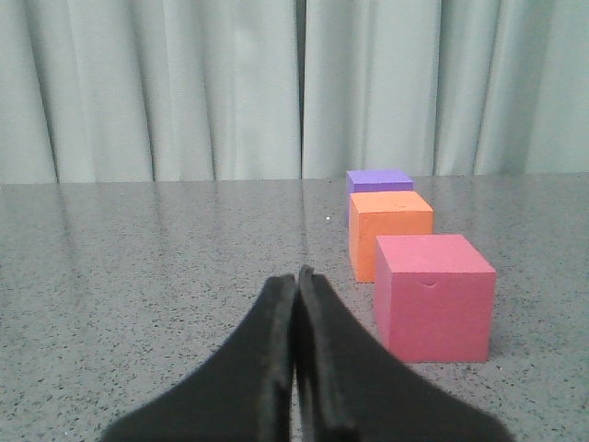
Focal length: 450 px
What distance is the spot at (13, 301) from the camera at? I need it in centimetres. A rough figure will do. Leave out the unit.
36
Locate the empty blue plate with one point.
not visible
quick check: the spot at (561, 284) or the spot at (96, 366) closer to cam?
spot at (96, 366)
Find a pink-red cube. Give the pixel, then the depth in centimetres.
(433, 296), 26 cm
